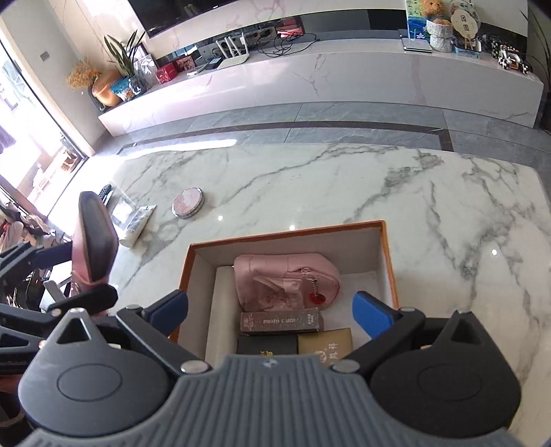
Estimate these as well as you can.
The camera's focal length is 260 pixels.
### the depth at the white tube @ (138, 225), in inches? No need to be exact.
About 19 in.

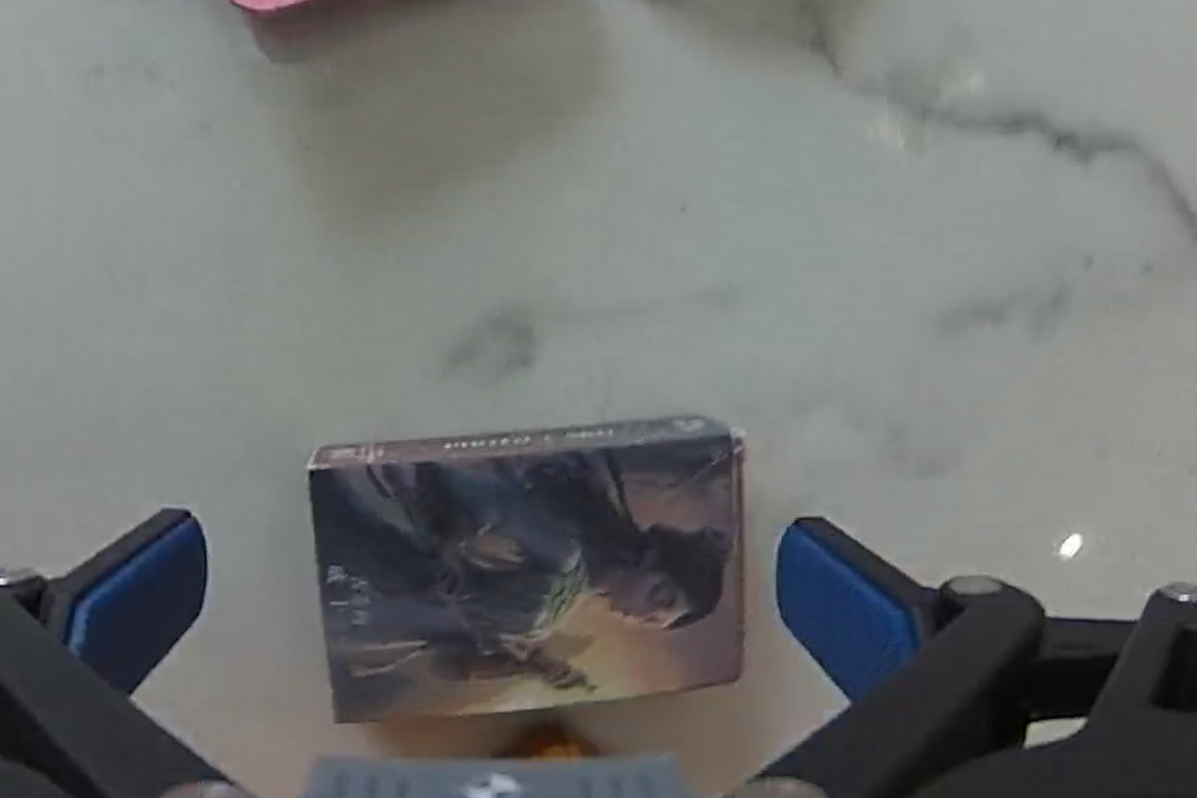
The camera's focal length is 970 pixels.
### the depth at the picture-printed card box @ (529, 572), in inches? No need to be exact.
About 6 in.

